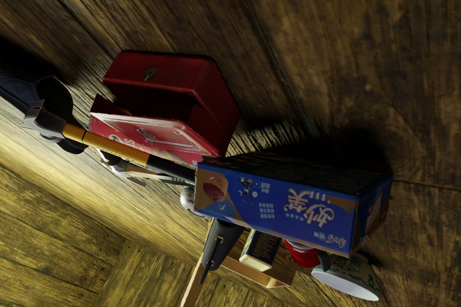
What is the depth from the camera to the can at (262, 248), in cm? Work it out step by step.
Edge pixels: (266, 233), (253, 268)
Physical size across the view ≈ 9.1 cm
Size in the image = √((266 - 253)² + (268 - 233)²) = 37 px
Focal length ≈ 390 px
Depth = focal length × physical size / size in the image = 390 × 9.1 / 37 = 95.9 cm
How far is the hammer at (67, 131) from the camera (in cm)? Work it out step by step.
Edge pixels: (29, 106), (194, 183)
Physical size across the view ≈ 27.6 cm
Size in the image = √((194 - 29)² + (183 - 106)²) = 182 px
Depth = focal length × physical size / size in the image = 390 × 27.6 / 182 = 59.1 cm
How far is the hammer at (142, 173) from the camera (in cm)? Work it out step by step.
Edge pixels: (101, 158), (192, 186)
Physical size across the view ≈ 22.9 cm
Size in the image = √((192 - 101)² + (186 - 158)²) = 95 px
Depth = focal length × physical size / size in the image = 390 × 22.9 / 95 = 94.0 cm
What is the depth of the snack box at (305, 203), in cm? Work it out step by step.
Edge pixels: (195, 183), (386, 217)
Physical size across the view ≈ 25.0 cm
Size in the image = √((386 - 195)² + (217 - 183)²) = 194 px
Depth = focal length × physical size / size in the image = 390 × 25.0 / 194 = 50.3 cm
